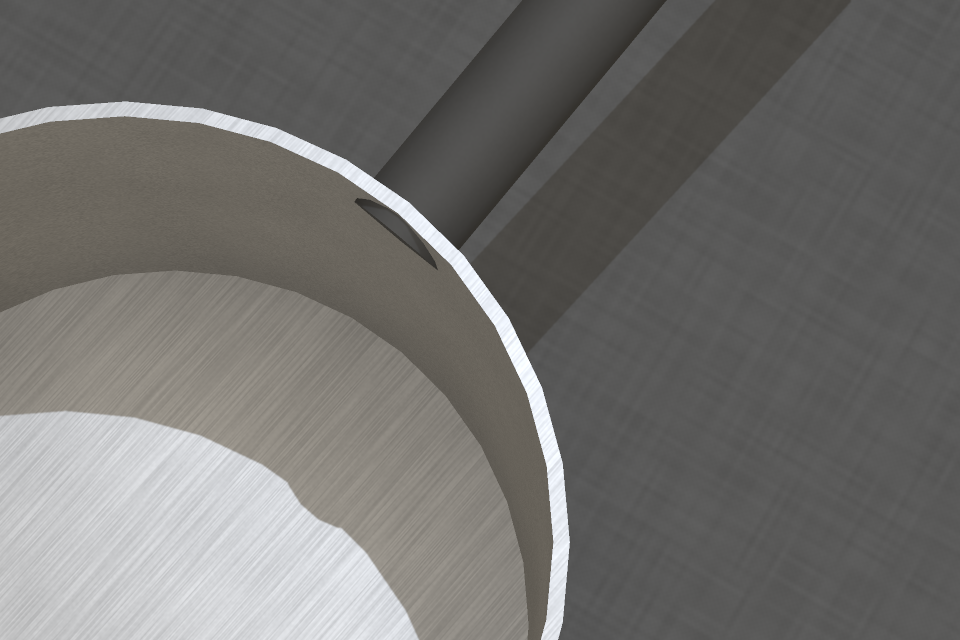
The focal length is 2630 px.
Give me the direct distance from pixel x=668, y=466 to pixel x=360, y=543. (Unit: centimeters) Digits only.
7.0
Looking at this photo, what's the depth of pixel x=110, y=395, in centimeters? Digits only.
58.1
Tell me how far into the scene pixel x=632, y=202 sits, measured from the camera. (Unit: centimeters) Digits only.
59.8
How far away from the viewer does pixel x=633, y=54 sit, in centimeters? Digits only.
60.8
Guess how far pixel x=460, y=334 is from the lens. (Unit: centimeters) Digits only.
52.5
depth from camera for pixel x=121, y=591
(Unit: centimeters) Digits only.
56.8
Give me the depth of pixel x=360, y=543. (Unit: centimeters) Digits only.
57.2
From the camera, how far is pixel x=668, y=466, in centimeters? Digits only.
58.1
